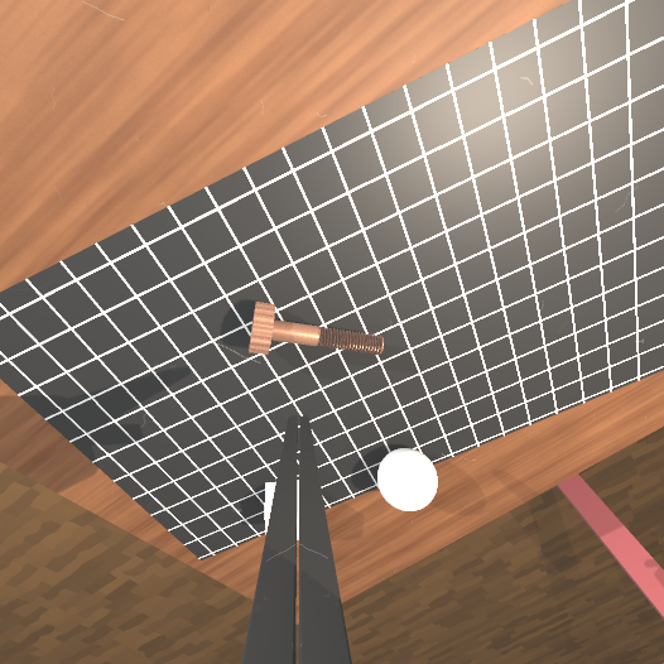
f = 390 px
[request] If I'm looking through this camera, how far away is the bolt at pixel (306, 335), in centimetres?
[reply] ~21.6 centimetres
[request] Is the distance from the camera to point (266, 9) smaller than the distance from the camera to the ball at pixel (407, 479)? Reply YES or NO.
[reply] YES
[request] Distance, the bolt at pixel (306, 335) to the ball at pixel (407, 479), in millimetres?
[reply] ~124 millimetres
